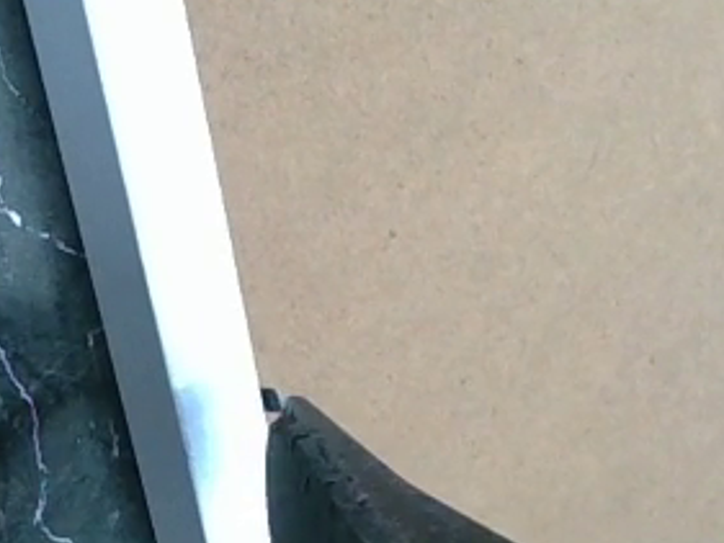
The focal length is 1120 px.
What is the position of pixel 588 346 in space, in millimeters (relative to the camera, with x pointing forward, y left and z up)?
(242, -45, -15)

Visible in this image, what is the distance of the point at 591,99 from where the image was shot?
226 millimetres

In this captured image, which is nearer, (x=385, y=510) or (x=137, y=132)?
(x=385, y=510)

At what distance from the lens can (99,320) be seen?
16.0cm

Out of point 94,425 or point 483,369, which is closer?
point 94,425

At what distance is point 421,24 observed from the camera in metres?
0.19

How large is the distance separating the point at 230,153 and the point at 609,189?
0.10 metres

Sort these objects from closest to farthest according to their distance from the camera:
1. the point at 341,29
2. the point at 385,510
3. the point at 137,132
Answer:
1. the point at 385,510
2. the point at 137,132
3. the point at 341,29

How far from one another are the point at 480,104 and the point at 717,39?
0.258ft

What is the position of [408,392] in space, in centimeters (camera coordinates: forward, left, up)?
(20.4, -0.7, -2.2)

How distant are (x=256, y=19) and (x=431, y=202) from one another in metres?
0.05

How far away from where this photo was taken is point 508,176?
21.2 cm

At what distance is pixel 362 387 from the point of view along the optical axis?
195mm

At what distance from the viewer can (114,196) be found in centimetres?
15.0

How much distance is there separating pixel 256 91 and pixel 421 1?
0.04 m

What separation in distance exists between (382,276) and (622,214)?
70 mm

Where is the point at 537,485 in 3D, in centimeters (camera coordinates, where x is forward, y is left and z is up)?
(23.9, -3.4, -4.4)

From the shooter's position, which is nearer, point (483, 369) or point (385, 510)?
point (385, 510)

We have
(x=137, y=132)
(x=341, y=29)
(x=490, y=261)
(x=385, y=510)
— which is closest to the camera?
(x=385, y=510)

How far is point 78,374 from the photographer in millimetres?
159

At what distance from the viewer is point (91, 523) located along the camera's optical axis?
0.542 ft

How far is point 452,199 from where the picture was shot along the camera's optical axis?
202 millimetres

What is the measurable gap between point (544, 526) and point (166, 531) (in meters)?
0.10
